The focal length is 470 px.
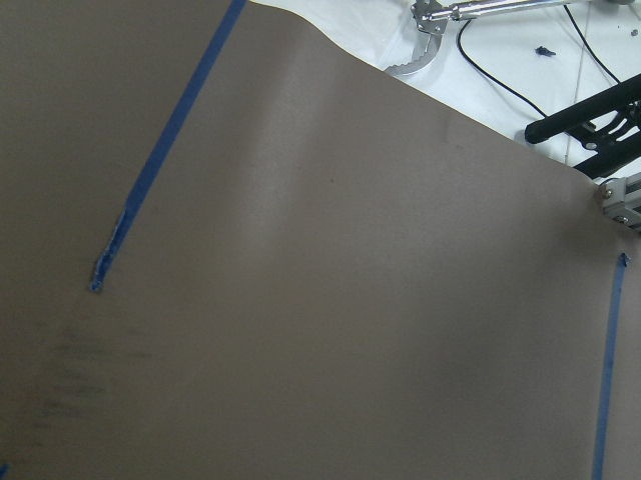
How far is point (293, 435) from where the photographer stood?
30.3 centimetres

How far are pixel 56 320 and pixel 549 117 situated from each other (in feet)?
1.761

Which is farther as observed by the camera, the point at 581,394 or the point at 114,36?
the point at 581,394

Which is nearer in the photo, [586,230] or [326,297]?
[326,297]

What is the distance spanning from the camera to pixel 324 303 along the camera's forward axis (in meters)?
0.332

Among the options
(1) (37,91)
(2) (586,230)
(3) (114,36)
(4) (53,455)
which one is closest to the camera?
(4) (53,455)

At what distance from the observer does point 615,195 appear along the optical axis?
42.1 cm

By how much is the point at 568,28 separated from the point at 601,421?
1.764 ft

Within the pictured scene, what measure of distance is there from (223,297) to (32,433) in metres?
0.131

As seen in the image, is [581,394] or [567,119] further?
[567,119]

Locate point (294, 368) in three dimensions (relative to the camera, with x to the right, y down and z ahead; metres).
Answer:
(-0.018, 0.085, 0.314)

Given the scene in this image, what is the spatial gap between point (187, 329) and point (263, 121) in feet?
0.536

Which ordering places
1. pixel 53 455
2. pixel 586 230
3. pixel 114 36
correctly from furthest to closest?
pixel 586 230 → pixel 114 36 → pixel 53 455

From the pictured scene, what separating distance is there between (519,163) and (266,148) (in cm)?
23.0

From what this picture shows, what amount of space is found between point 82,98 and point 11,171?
6.8cm

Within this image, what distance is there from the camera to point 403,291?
353mm

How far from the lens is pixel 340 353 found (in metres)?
0.326

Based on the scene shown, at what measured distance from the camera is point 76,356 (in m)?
0.277

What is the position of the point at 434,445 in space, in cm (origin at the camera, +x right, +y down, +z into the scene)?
(8.0, 14.4, 33.0)

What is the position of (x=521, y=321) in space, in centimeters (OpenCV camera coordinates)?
(16.3, 6.4, 37.8)

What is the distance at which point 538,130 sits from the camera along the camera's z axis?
21.77 inches

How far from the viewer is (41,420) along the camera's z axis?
0.866 ft

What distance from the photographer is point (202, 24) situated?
14.16 inches
